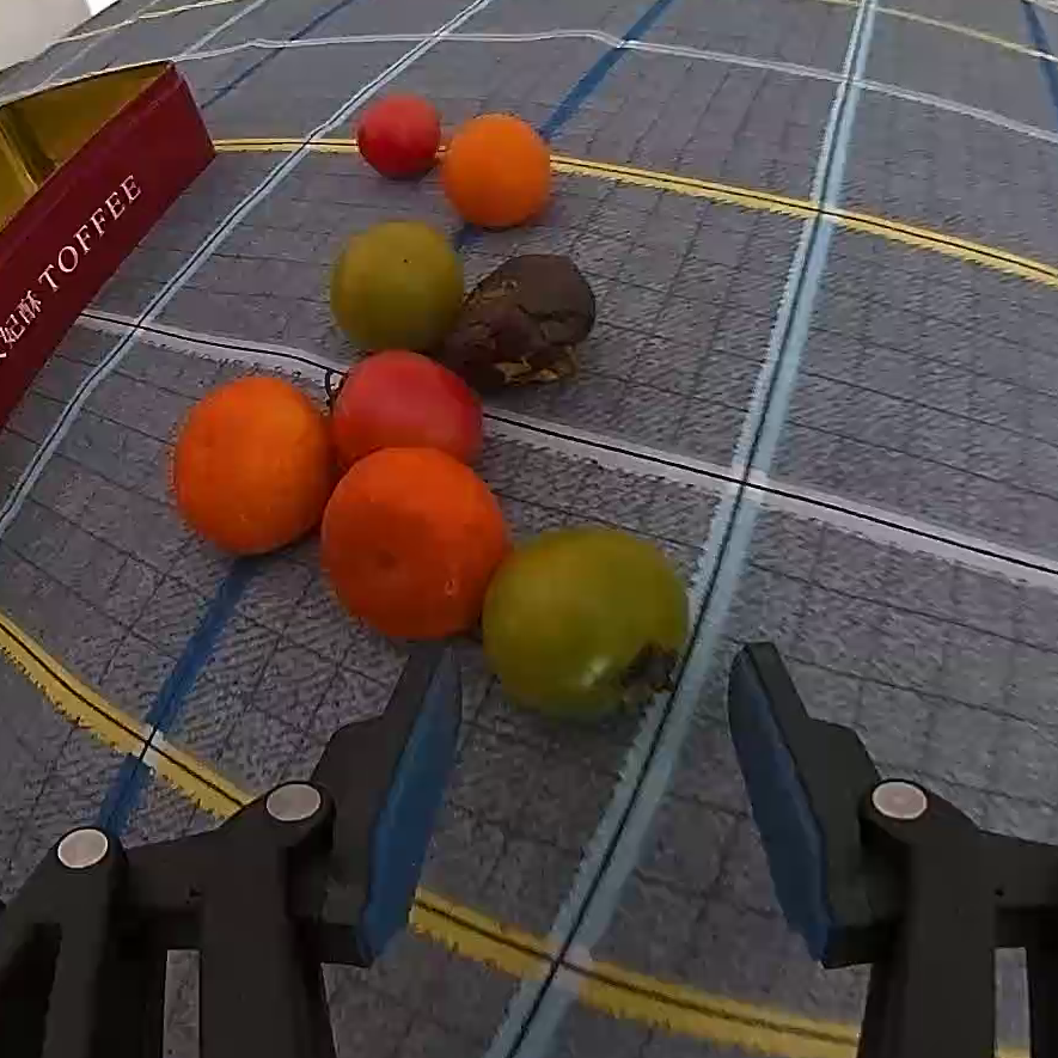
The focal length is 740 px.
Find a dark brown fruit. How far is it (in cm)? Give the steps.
Location: (521, 320)
Endpoints: (492, 390), (559, 256)
Size in the image = √((559 - 492)² + (390 - 256)²) = 150 px
Actual size ≈ 3.6 cm
Distance from the camera = focal length × actual size / size in the image = 740 × 3.6 / 150 = 17.8 cm
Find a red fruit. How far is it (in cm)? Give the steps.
Location: (395, 402)
Endpoints: (332, 410), (479, 406)
Size in the image = √((479 - 332)² + (410 - 406)²) = 147 px
Actual size ≈ 3.3 cm
Distance from the camera = focal length × actual size / size in the image = 740 × 3.3 / 147 = 16.6 cm
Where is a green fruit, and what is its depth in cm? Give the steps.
Location: (587, 618)
Endpoints: (482, 621), (687, 621)
Size in the image = 687 - 482 = 205 px
Actual size ≈ 3.6 cm
Distance from the camera = focal length × actual size / size in the image = 740 × 3.6 / 205 = 13.0 cm
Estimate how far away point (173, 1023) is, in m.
0.101
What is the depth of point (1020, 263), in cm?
20.3
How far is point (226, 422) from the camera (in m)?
0.146
